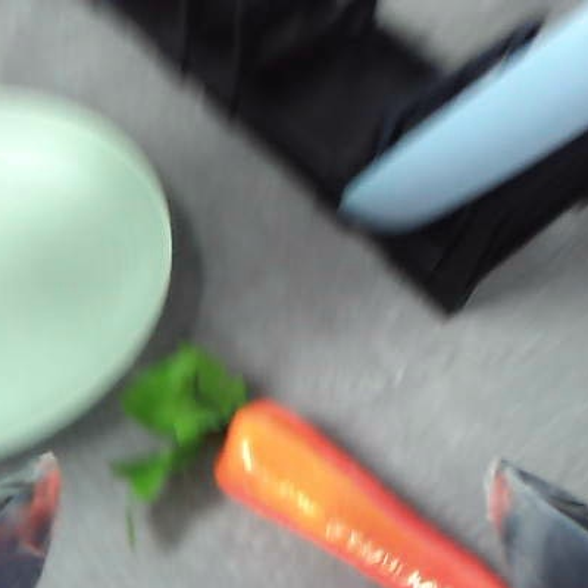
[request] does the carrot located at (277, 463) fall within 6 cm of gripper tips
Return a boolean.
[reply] false
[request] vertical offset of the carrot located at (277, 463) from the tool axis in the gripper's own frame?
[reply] down: 5.4 cm
